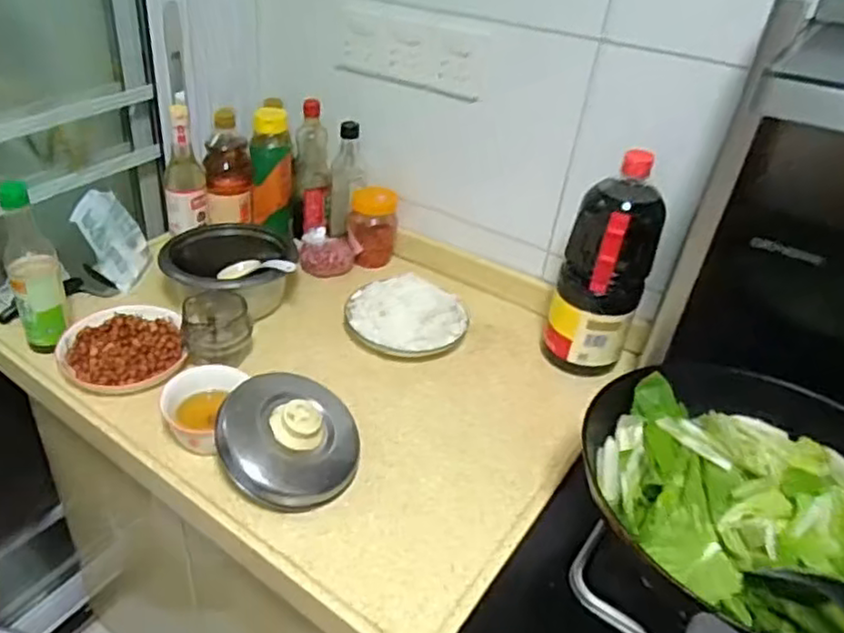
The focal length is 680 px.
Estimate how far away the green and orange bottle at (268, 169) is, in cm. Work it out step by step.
Endpoints: (271, 102), (271, 231)
Actual size ≈ 20.9 cm
Apparent size = 231 - 102 = 129 px
Depth = focal length · actual size / apparent size = 680 · 20.9 / 129 = 110.2 cm
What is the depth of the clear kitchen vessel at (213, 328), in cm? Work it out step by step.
Endpoints: (217, 290), (217, 364)
Actual size ≈ 10.0 cm
Apparent size = 364 - 290 = 74 px
Depth = focal length · actual size / apparent size = 680 · 10.0 / 74 = 91.9 cm
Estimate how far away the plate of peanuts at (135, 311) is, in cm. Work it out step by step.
Endpoints: (54, 353), (185, 353)
Actual size ≈ 18.1 cm
Apparent size = 185 - 54 = 131 px
Depth = focal length · actual size / apparent size = 680 · 18.1 / 131 = 94.0 cm
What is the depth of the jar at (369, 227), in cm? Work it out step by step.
Endpoints: (374, 185), (370, 268)
Actual size ≈ 13.8 cm
Apparent size = √((374 - 370)² + (268 - 185)²) = 83 px
Depth = focal length · actual size / apparent size = 680 · 13.8 / 83 = 113.1 cm
